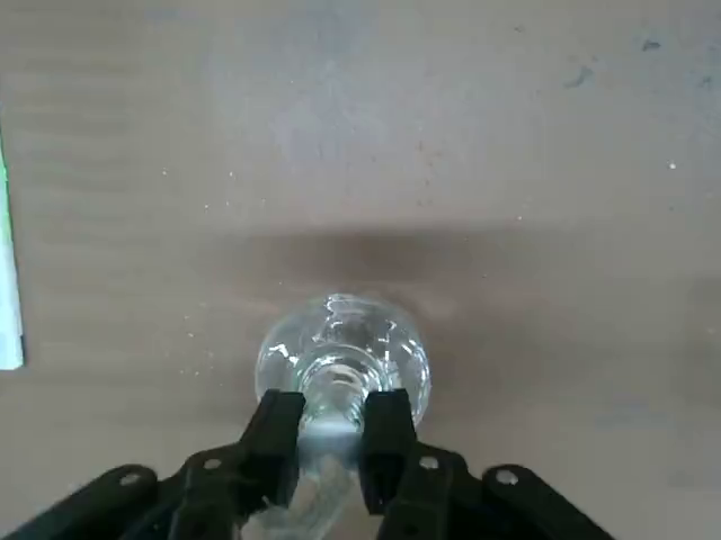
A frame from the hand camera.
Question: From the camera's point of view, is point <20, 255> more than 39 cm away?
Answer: no

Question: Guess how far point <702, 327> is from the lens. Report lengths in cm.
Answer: 23.0 cm

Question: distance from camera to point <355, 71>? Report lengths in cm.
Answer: 20.9 cm

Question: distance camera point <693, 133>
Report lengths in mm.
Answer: 210 mm

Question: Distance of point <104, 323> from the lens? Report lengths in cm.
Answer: 23.9 cm

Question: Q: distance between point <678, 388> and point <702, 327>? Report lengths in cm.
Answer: 3.6 cm

